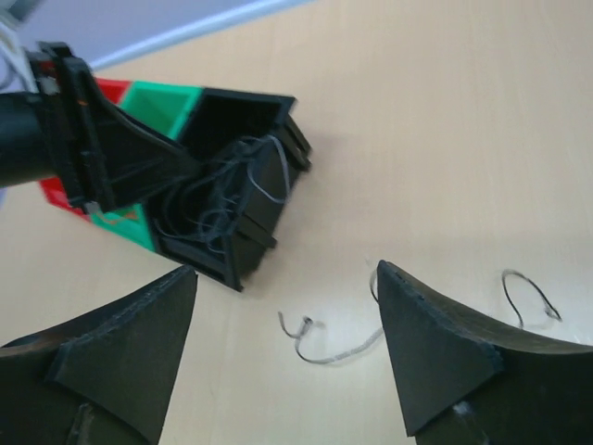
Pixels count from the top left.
What depth does the camera see the tabletop at (x=463, y=139) at in centimeters? Format: JSON
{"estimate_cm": 33.5}

From this vantage point, how far off is the point at (x=324, y=158) in centimeters? Format: JSON
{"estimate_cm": 38.7}

Out of the point at (x=547, y=400) and the point at (x=553, y=31), which is closer in? Format: JSON
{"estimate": "point at (x=547, y=400)"}

